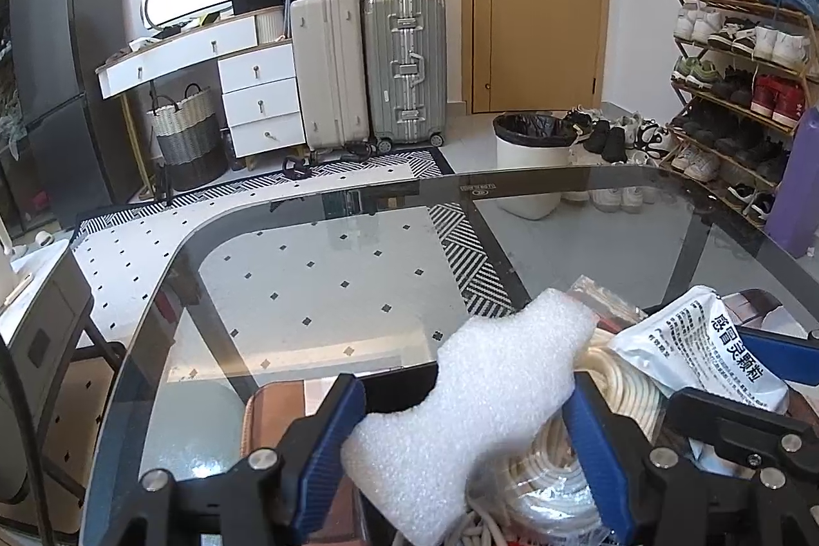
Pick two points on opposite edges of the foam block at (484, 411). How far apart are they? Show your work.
Physical span ≈ 3.3 cm
Edge pixels: (438, 370), (525, 448)
Apparent span = √((525 − 438)² + (448 − 370)²) = 117 px
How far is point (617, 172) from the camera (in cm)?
51.9
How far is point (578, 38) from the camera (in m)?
2.05
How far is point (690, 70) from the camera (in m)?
1.30
